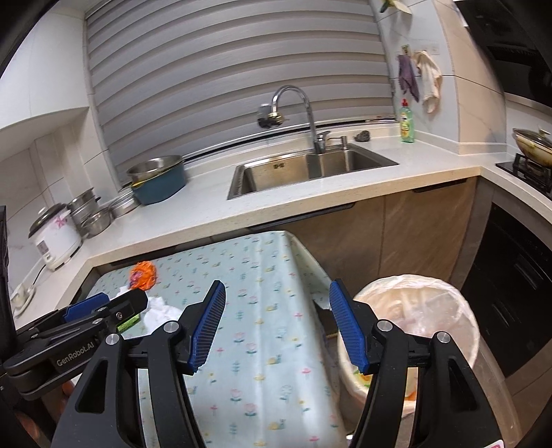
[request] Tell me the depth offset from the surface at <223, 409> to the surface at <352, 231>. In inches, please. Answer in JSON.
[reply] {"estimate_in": 15.9}
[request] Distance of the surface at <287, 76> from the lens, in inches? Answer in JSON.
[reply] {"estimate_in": 33.2}
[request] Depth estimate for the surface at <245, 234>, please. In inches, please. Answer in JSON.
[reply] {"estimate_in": 22.2}
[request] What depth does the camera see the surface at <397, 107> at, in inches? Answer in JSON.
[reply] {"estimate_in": 36.4}
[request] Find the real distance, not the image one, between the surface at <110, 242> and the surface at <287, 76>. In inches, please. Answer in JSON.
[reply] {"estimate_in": 41.5}
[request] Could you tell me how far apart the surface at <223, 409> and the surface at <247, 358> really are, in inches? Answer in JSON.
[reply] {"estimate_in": 3.4}
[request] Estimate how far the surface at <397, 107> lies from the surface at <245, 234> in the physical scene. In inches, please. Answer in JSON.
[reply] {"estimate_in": 43.9}
